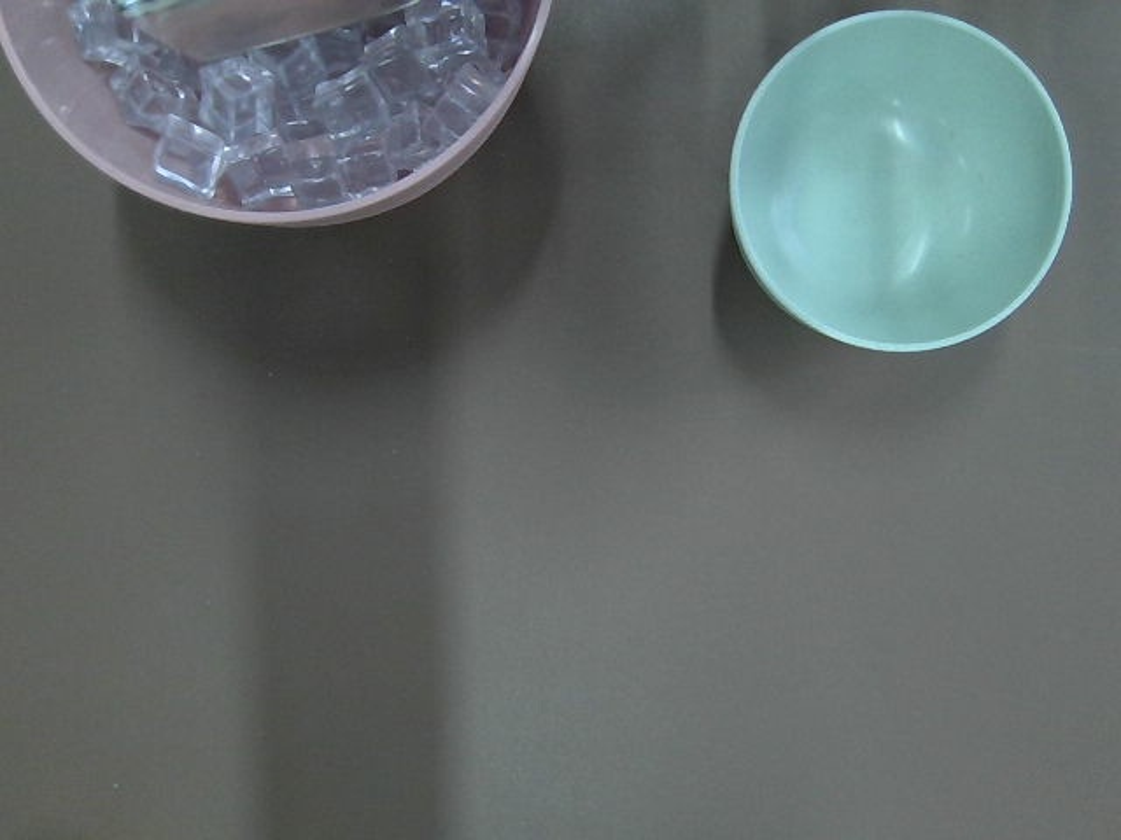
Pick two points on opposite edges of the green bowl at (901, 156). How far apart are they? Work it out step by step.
Physical size ≈ 13.4 cm
Edges: (731, 181), (1071, 181)
Size in pixels = 1071 − 731 = 340 px
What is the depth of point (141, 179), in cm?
28.9
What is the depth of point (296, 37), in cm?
29.5
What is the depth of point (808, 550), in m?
0.371
